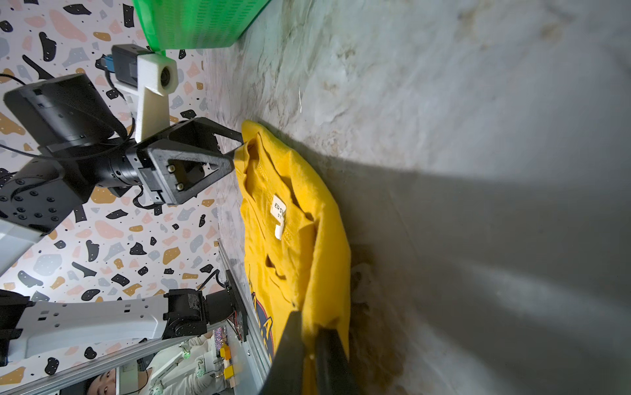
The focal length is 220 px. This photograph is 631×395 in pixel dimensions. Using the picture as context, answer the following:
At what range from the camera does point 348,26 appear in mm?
119

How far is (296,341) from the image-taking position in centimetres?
7.4

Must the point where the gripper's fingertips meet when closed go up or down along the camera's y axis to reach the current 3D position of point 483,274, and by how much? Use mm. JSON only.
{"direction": "up", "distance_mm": 26}

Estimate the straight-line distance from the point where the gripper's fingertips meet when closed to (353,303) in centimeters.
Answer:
5.1

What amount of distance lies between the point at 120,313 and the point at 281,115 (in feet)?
1.507

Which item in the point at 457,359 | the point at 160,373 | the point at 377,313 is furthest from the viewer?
the point at 160,373

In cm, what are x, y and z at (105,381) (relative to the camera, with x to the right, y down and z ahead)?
(-75.5, 63.4, 80.9)

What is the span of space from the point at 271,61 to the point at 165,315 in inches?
18.75

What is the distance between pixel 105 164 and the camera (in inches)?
10.16

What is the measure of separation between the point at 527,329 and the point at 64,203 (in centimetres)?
39.1

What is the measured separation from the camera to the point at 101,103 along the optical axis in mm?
245

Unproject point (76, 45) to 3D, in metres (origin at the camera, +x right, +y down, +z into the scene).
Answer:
(-0.606, -0.361, 0.568)

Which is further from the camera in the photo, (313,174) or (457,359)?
(313,174)

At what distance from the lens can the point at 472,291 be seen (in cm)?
7.8

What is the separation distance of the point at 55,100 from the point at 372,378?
353 mm

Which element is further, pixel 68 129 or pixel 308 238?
pixel 68 129

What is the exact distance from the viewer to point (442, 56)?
0.259 feet

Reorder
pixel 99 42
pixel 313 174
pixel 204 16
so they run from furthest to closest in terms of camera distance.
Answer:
1. pixel 99 42
2. pixel 204 16
3. pixel 313 174

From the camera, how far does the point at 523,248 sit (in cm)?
6.5

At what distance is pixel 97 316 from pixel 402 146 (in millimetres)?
539

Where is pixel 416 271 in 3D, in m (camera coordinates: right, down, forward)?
(0.046, 0.031, 0.097)

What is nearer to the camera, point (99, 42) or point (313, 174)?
point (313, 174)

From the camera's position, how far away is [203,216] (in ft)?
2.544

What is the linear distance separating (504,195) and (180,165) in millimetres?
263

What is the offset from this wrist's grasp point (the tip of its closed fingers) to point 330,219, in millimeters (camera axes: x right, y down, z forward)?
(9, -39, 21)

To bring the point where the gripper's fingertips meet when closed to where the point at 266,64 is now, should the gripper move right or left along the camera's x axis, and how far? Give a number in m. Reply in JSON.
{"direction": "left", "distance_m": 0.047}

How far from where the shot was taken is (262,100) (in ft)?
0.817
